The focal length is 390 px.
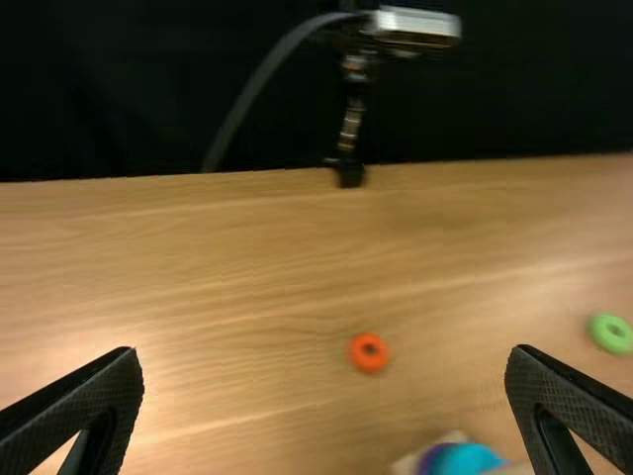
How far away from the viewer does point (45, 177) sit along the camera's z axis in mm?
688

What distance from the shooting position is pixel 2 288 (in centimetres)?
41.8

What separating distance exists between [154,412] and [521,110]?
83.4 cm

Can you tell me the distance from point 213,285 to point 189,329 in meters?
0.06

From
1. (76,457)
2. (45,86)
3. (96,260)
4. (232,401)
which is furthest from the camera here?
(45,86)

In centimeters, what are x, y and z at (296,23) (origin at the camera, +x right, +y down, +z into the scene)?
(-3.6, -32.0, 57.9)

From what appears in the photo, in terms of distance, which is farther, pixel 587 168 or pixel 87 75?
pixel 587 168

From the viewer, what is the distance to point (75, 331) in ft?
1.32

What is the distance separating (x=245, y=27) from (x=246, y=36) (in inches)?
0.51

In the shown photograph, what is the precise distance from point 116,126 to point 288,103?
0.960ft

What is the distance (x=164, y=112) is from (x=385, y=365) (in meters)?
0.53

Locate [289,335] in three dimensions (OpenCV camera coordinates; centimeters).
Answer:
(-3.5, 11.4, 44.2)

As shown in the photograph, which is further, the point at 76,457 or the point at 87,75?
the point at 87,75

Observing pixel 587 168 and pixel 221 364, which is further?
pixel 587 168

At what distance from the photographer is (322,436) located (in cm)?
38.1

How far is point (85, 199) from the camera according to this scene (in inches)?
20.14

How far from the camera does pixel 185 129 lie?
67.8 cm

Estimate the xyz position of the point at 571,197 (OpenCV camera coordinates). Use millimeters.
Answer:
(458, -70, 699)

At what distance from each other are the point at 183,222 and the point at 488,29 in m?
0.58

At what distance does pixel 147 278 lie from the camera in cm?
45.6

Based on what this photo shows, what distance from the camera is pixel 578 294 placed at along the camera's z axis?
555 millimetres

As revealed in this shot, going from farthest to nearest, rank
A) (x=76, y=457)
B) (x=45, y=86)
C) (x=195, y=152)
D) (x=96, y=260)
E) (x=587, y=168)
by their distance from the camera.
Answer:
(x=587, y=168) → (x=195, y=152) → (x=45, y=86) → (x=96, y=260) → (x=76, y=457)

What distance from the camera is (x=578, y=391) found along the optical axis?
2.55 inches
